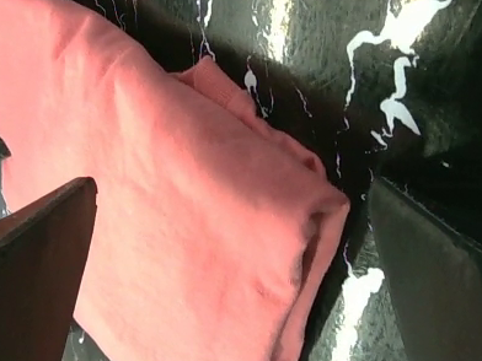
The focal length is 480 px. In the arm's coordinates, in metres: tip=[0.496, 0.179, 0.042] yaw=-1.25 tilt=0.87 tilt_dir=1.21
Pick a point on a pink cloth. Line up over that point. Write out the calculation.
Pink cloth: at (220, 220)
Going straight down, the gripper lands at: (240, 182)
Error right in the picture ≈ -0.009 m
Error up in the picture ≈ -0.016 m
Picture right, in the arm's axes = (cos(yaw), sin(yaw)) = (cos(-1.25), sin(-1.25)) = (0.315, -0.949)
Picture up, in the arm's axes = (-sin(yaw), cos(yaw)) = (0.949, 0.315)
Move = error right × picture right + error up × picture up = -0.009 × (0.315, -0.949) + (-0.016) × (0.949, 0.315) = (-0.018, 0.004) m
Target = tip + move = (0.496, 0.179) + (-0.018, 0.004) = (0.478, 0.183) m
Length of the move = √((-0.018)² + 0.004²) = 0.018 m
Lined up before moving (within 0.02 m)? 0.018 < 0.02, so yes
